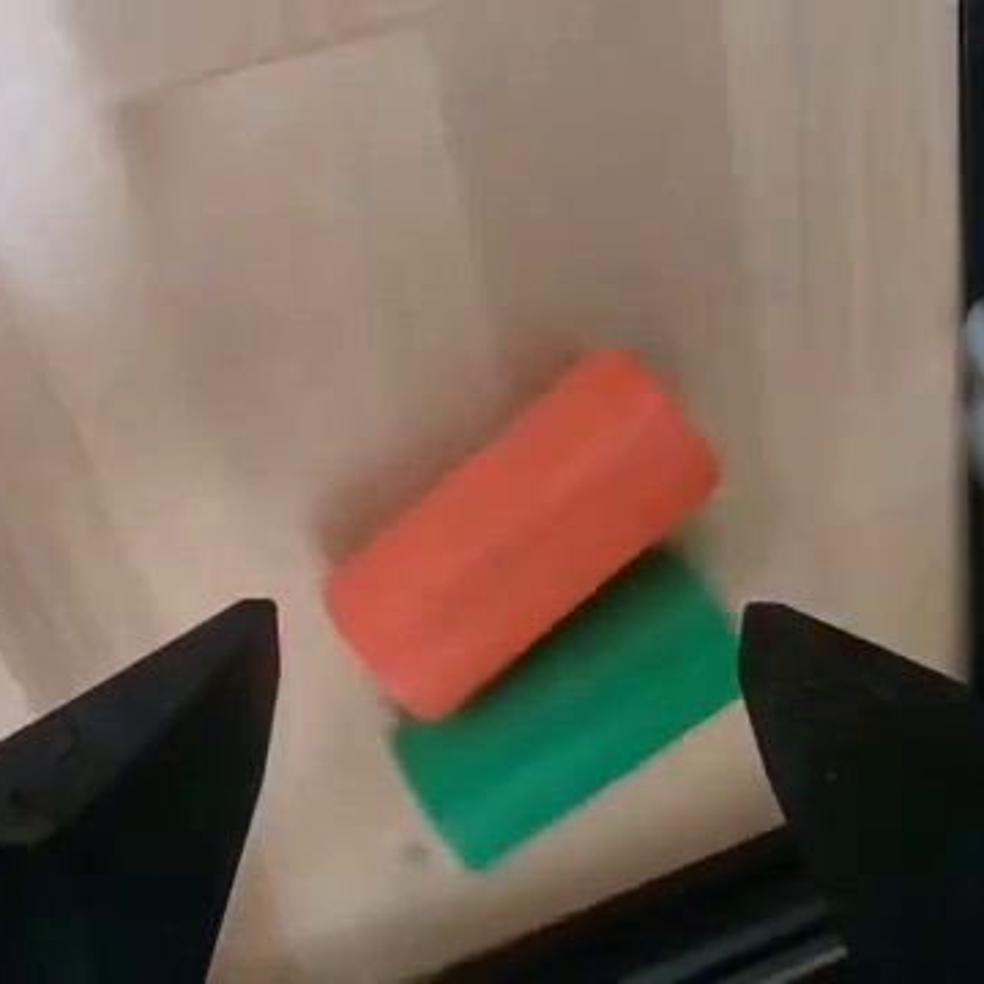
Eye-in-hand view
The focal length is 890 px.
The arm brings its fingertips to the orange-red cylinder block at pixel (523, 534) by translating the gripper 0 centimeters to the right, 1 centimeter up and 2 centimeters forward.
The estimated depth of the green cylinder block at pixel (572, 712) from the camera is 14 centimeters.
Aligning the TCP with the green cylinder block at pixel (572, 712) requires a shift to the right.
